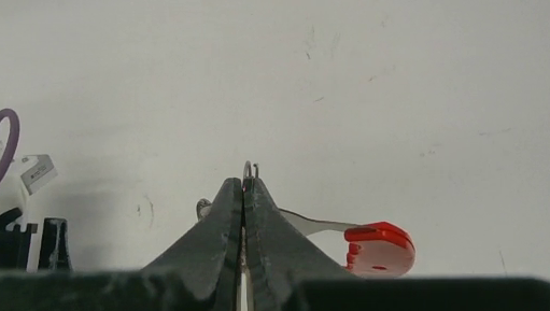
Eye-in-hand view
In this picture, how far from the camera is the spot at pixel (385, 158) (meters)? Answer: 0.498m
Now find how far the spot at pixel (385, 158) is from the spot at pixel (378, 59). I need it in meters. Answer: 0.131m
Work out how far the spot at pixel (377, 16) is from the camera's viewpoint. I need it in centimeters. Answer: 58.4cm
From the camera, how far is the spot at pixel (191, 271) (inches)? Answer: 3.0in
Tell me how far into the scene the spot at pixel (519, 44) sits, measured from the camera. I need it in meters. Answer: 0.523m
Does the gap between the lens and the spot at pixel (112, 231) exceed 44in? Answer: nope
